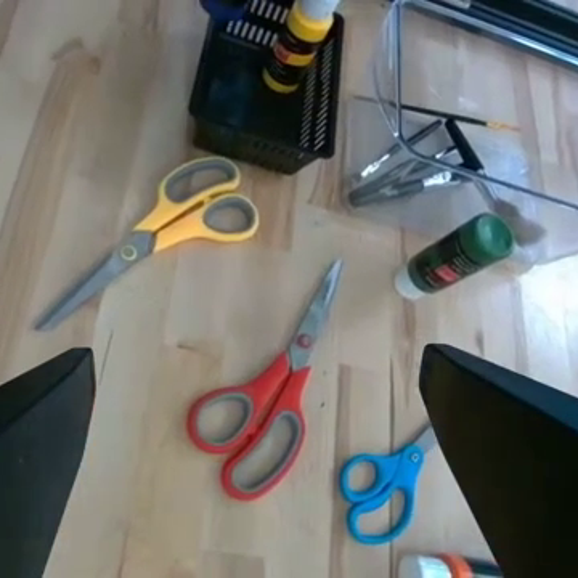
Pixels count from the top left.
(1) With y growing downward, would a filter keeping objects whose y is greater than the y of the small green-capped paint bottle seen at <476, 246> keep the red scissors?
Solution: yes
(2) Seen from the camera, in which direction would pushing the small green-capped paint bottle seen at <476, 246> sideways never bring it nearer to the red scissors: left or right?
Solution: right
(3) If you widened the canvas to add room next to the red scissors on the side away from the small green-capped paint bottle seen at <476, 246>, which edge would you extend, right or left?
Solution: left
